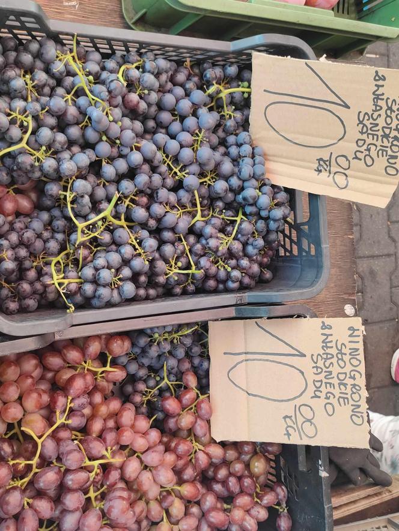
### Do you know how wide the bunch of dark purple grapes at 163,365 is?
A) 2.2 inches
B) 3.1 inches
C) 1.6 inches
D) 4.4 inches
D)

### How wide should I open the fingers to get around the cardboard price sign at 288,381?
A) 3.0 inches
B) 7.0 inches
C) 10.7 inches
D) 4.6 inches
B)

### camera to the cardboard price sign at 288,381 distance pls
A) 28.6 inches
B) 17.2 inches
A)

